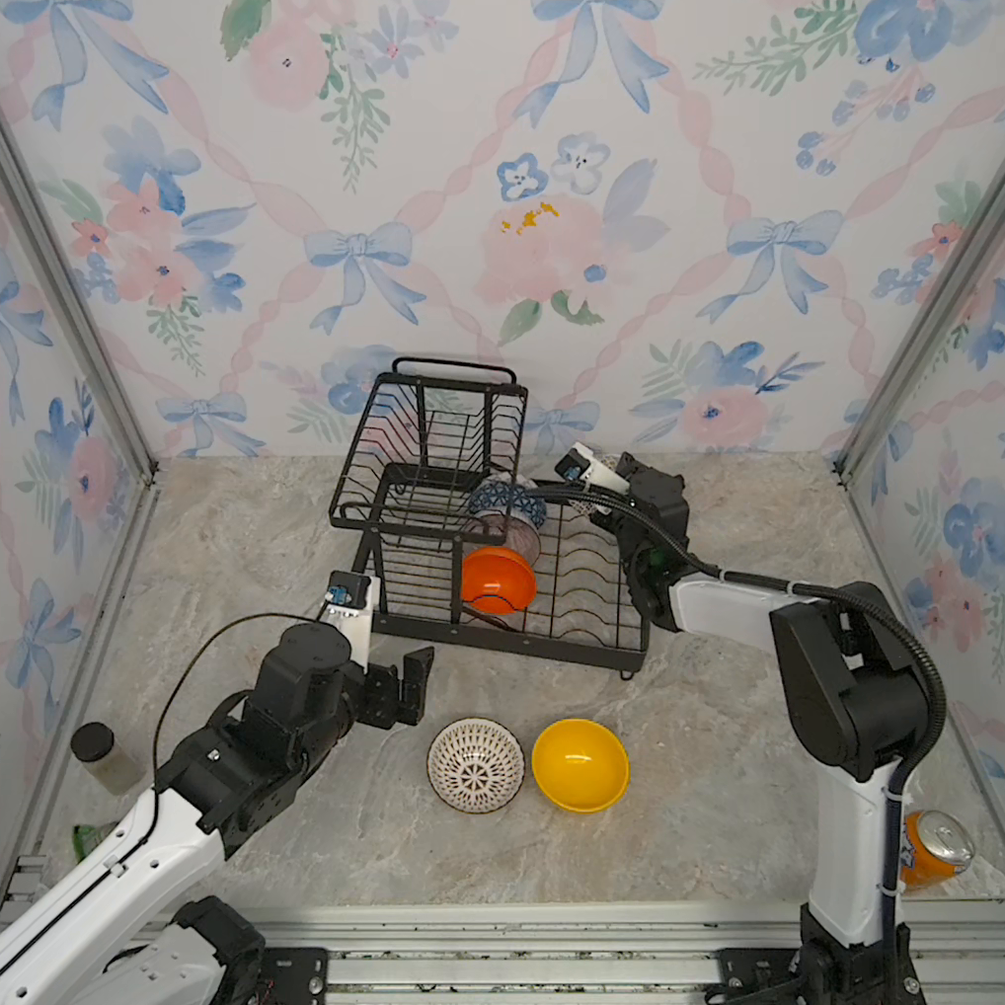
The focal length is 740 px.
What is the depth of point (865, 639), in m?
0.608
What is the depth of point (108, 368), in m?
1.099
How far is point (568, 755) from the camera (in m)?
0.887
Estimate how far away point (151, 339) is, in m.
1.078
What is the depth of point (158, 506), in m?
1.186
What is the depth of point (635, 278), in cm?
102.1
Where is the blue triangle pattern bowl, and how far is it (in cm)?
(511, 493), 111.2 cm
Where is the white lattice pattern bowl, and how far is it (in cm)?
(474, 759), 89.7 cm
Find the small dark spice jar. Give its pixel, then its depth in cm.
(92, 740), 81.6 cm
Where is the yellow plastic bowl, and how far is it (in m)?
(580, 766), 0.869 m
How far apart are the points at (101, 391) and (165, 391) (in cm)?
9.2
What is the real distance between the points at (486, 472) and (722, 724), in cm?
47.7
